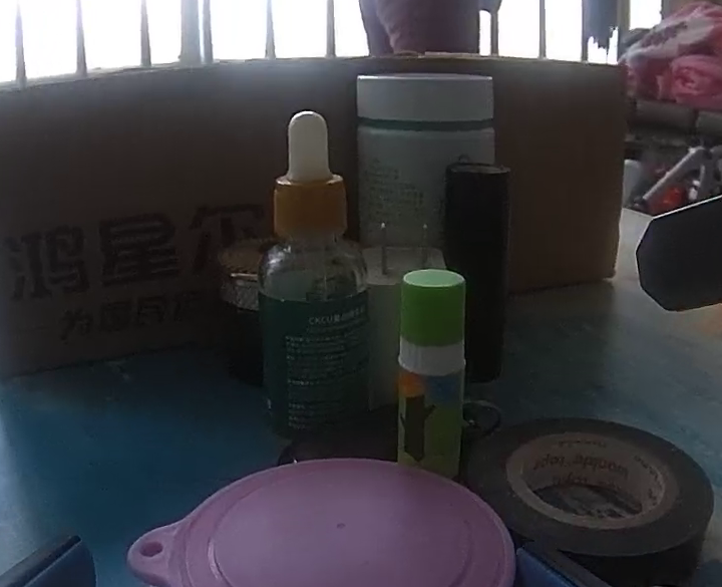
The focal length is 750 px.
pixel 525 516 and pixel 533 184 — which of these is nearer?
pixel 525 516

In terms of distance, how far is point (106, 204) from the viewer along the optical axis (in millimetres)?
250

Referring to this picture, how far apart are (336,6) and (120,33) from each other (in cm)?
49.7

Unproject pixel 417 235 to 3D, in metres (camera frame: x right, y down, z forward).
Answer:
(0.020, -0.021, 0.264)

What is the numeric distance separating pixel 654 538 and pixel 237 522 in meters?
0.10

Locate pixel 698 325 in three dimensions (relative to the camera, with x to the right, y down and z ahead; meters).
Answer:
(0.152, 0.012, 0.311)

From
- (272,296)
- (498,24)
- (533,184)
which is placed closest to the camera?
(272,296)

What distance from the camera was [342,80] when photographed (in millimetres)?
265

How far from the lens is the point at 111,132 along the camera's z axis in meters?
0.24

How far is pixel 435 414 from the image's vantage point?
0.592ft

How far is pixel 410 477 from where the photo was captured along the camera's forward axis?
15.9 cm

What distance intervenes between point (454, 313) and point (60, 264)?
15.3 cm

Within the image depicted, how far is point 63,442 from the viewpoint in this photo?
0.738 ft

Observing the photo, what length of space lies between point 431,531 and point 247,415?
11.4 centimetres

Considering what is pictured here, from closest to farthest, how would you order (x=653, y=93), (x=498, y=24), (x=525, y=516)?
(x=525, y=516)
(x=653, y=93)
(x=498, y=24)

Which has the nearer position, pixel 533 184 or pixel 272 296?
pixel 272 296

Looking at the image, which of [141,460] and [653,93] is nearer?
[141,460]

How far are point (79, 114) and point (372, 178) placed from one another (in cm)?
10.7

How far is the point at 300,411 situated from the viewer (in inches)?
8.70

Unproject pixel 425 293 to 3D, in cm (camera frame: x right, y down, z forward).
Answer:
(1.5, 0.0, 17.2)

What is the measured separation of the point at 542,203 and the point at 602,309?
56 mm

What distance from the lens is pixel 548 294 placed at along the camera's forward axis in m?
0.35

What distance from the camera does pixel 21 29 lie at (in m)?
1.51
